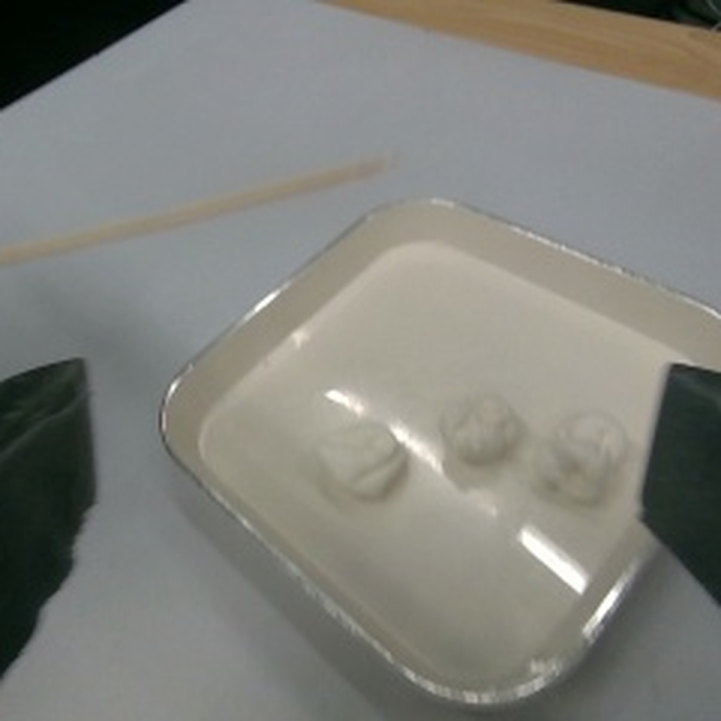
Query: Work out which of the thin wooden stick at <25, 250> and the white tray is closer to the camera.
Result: white tray
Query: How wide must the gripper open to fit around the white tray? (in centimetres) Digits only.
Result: 15
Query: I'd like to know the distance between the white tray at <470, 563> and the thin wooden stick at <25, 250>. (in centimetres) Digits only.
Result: 26
